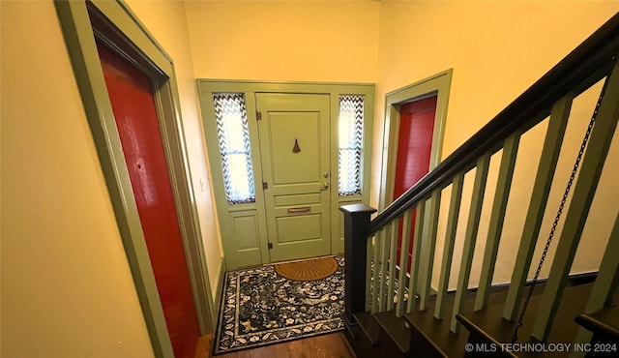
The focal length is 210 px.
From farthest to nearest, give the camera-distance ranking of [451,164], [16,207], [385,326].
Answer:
[385,326]
[451,164]
[16,207]

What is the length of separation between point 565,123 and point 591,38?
7.1 inches

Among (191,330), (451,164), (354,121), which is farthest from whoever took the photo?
(354,121)

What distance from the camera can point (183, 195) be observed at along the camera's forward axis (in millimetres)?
1396

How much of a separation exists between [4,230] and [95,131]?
0.33 meters

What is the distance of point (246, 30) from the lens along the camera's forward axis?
210cm

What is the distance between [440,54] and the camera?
5.24ft

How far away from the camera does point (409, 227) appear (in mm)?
1049

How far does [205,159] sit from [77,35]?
1.73 m

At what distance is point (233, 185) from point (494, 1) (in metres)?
2.56

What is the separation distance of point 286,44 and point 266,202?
5.77 ft

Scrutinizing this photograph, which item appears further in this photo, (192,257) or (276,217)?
(276,217)

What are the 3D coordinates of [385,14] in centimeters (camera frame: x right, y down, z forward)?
(80, -173, 219)

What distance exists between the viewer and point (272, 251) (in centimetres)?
261

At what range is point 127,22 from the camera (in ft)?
2.63

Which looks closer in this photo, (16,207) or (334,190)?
(16,207)

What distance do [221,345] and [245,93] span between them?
2.26m

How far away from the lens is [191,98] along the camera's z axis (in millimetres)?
1847

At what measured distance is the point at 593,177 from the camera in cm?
47

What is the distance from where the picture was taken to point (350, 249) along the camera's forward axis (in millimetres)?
1383

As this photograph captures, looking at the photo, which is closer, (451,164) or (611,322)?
(611,322)

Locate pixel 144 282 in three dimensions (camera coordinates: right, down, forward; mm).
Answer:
(-560, 350, 705)

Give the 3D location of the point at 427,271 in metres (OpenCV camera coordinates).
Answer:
(0.55, 0.43, 0.97)
